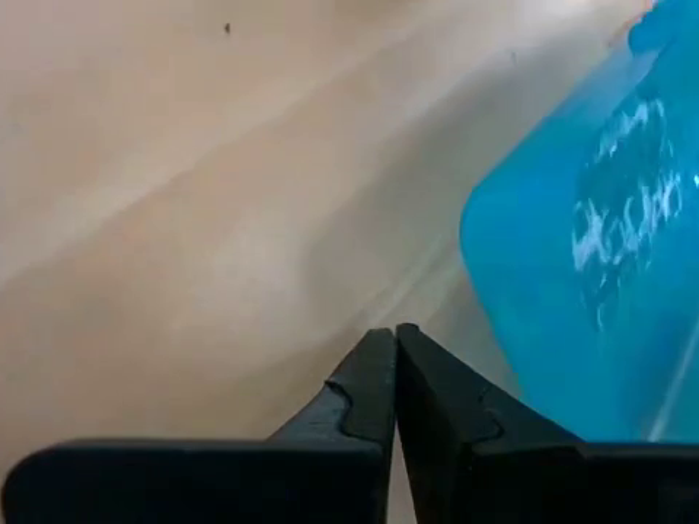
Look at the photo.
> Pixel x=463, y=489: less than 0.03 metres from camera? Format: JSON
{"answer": false}
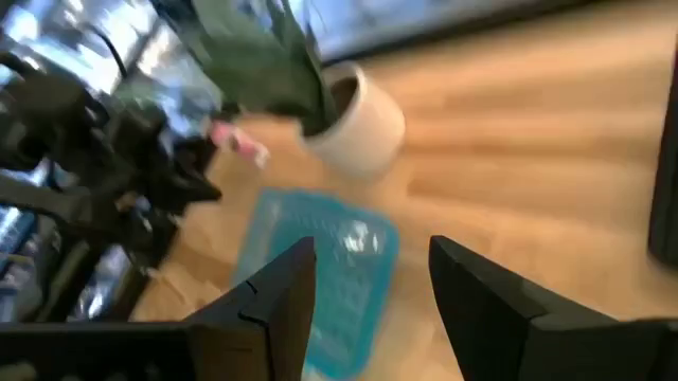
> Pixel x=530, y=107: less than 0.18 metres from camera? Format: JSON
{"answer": false}
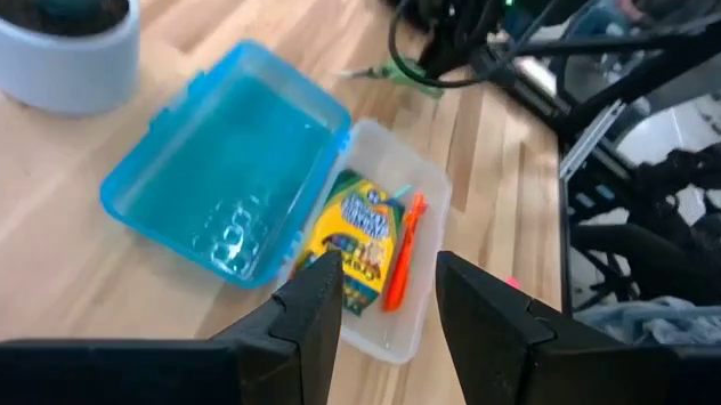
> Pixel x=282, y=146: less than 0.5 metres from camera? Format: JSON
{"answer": true}
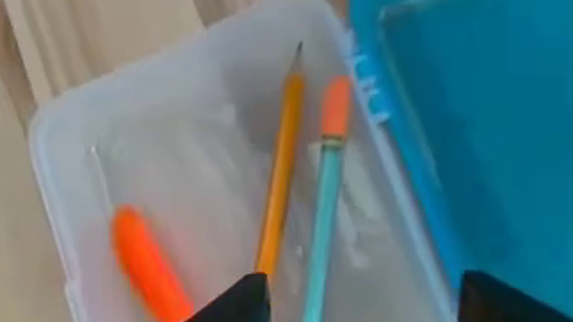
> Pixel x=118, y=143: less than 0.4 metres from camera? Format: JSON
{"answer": true}
